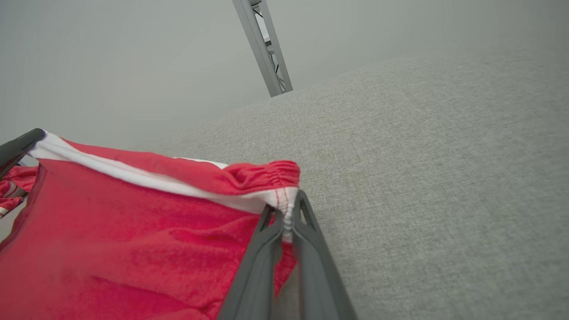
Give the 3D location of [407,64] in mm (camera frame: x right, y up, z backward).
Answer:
(155, 118, -267)

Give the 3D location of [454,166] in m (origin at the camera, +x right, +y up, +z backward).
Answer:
(0.101, -0.004, -0.127)

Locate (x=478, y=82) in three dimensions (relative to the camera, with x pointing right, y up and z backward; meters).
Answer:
(0.174, 0.069, -0.188)

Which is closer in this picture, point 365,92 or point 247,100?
point 365,92

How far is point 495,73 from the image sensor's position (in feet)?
0.631

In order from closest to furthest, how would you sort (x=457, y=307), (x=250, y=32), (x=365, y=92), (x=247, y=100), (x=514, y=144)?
(x=457, y=307)
(x=514, y=144)
(x=365, y=92)
(x=250, y=32)
(x=247, y=100)

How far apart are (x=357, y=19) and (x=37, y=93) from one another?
34.97 inches

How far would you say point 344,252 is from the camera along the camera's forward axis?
0.109 meters

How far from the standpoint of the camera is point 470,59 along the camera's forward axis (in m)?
0.230

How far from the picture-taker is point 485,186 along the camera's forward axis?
0.111 m

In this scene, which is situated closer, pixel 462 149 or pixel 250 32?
pixel 462 149

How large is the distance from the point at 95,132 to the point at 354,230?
2.774 ft

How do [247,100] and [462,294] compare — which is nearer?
[462,294]

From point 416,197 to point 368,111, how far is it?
4.20 inches

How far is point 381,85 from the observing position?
0.241 meters

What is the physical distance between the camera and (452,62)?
0.776 ft

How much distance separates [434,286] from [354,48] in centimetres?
56.1

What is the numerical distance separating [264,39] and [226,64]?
4.42 inches

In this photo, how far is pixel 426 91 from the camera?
201 millimetres

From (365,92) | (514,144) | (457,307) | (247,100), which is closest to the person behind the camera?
(457,307)

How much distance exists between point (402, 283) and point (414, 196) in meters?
0.048

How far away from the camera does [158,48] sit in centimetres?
52.5

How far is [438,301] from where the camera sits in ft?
0.271
